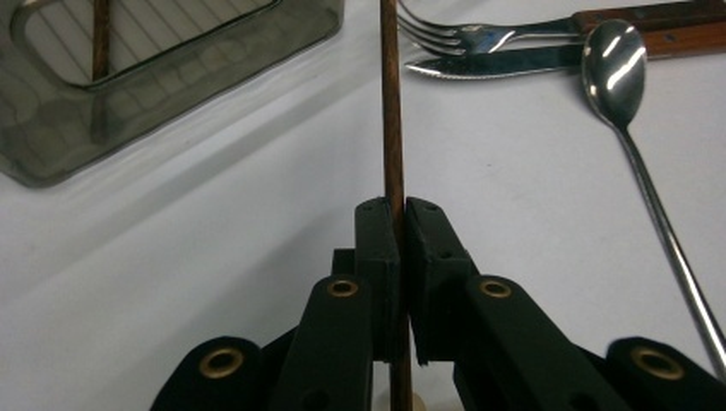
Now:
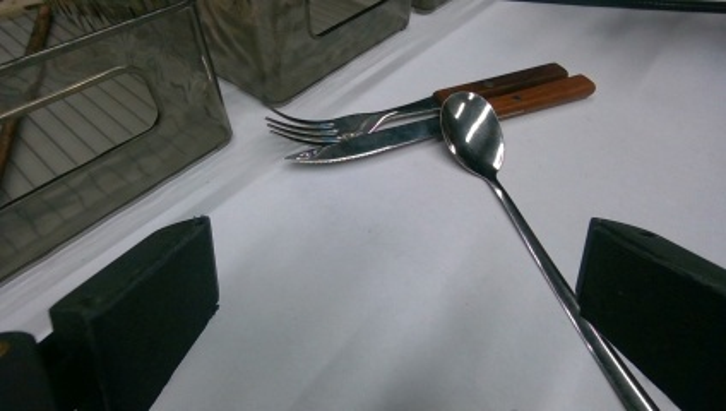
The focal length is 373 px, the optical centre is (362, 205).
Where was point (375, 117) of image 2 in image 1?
[503, 32]
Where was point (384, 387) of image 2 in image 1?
hidden
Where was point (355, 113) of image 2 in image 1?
[481, 23]
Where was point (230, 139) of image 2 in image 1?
[339, 29]
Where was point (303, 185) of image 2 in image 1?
[420, 100]
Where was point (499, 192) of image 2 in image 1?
[628, 147]
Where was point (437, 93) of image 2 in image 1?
[578, 14]
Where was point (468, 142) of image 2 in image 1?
[610, 86]
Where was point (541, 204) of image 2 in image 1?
[672, 169]
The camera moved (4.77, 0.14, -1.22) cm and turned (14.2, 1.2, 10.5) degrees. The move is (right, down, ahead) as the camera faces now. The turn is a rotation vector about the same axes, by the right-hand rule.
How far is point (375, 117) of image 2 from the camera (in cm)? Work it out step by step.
Same point in image 1: (503, 32)
Lens distortion: small
Corrected for the turn = (503, 32) rotated by (-14.2, -1.2, -10.5) degrees = (460, 116)
Disparity in x = 460 - 375 = 85 px
Pixels from centre = 460 - 362 = 98 px
Depth = (focal length * move right - pixels from centre * move ahead) / disparity = (373 * 4.77 - 98 * (-1.22)) / 85 = (1779.21 - (-119.56)) / 85 = 1898.77 / 85 = 22.3 cm
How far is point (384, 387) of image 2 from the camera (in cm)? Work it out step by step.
Same point in image 1: hidden, so can't triangulate
Depth ~ 13.4 cm
